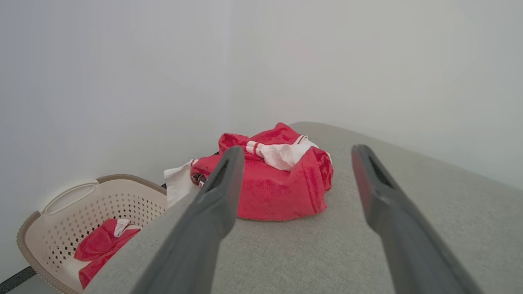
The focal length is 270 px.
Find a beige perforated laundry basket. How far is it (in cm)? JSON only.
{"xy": [86, 214], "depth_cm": 59.7}
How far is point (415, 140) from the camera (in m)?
0.672
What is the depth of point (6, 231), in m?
0.469
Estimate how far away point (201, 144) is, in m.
0.895
